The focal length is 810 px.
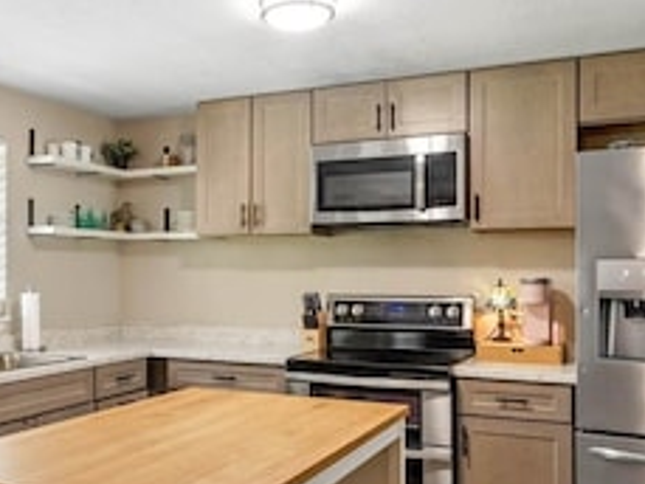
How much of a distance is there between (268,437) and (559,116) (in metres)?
2.53

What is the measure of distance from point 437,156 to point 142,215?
6.49 feet

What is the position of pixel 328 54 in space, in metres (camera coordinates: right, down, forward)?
(0.00, -0.85, 3.81)

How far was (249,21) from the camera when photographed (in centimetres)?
325

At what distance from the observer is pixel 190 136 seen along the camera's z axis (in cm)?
493

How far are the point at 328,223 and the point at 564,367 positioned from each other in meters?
1.33

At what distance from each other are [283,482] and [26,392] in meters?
2.08

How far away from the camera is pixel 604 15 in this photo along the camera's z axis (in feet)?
11.1

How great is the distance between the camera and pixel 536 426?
3608 millimetres

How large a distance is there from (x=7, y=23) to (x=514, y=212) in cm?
245

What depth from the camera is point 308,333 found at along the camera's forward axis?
4597 mm

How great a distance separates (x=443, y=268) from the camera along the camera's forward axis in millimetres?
4456

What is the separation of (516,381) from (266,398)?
1.46 m

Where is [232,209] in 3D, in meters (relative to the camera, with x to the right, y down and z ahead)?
(-0.53, -0.17, 4.51)

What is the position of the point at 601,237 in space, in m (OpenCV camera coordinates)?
(1.08, -0.01, 3.44)

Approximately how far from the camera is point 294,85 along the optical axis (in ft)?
14.3

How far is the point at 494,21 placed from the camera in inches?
134

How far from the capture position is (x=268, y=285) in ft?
15.8
